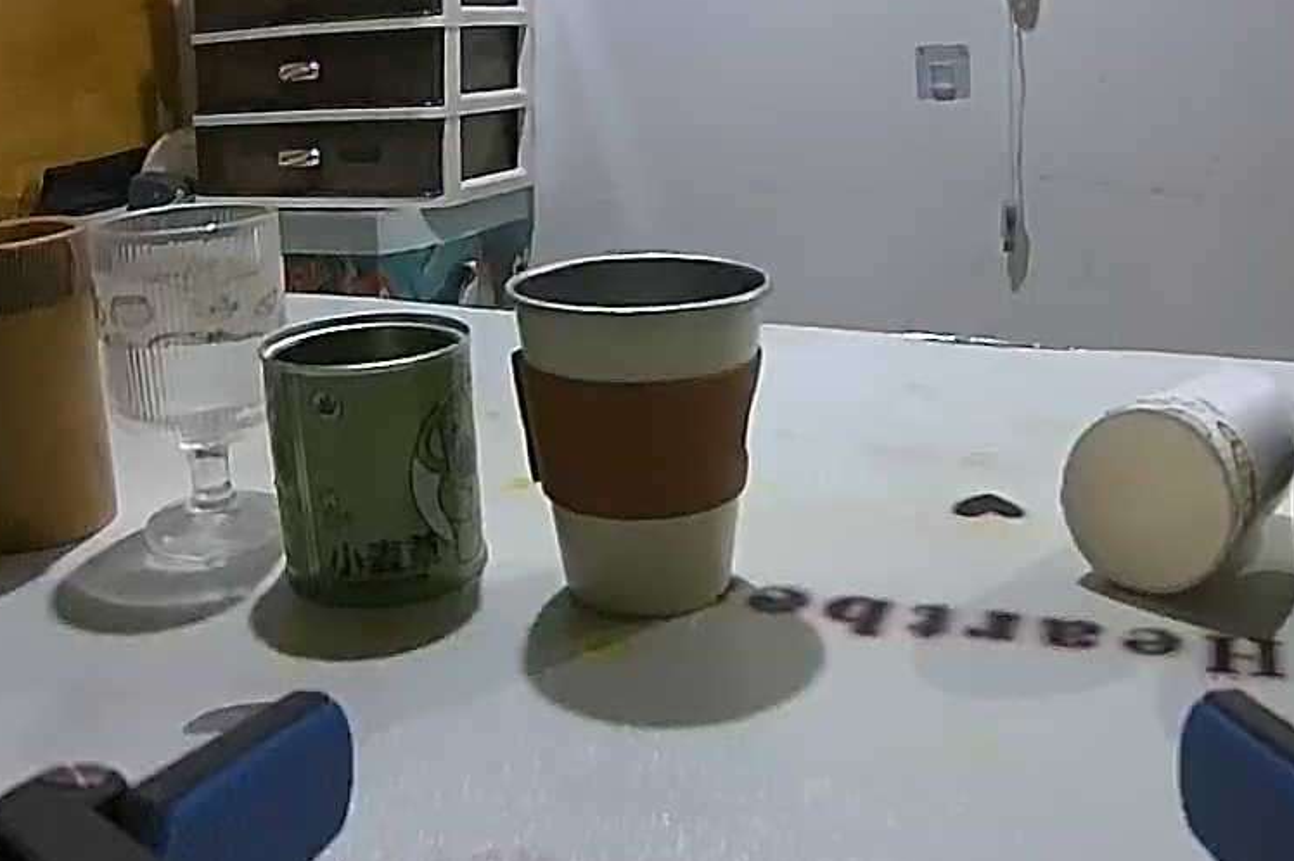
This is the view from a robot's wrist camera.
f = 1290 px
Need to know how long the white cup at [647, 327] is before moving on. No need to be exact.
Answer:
Roughly 119 millimetres.
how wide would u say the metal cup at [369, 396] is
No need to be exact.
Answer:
Roughly 67 millimetres.
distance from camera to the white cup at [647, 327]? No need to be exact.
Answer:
Roughly 368 millimetres.
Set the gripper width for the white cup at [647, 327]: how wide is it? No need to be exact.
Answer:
Roughly 66 millimetres.
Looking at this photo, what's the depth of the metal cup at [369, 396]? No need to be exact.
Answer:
Roughly 387 millimetres.
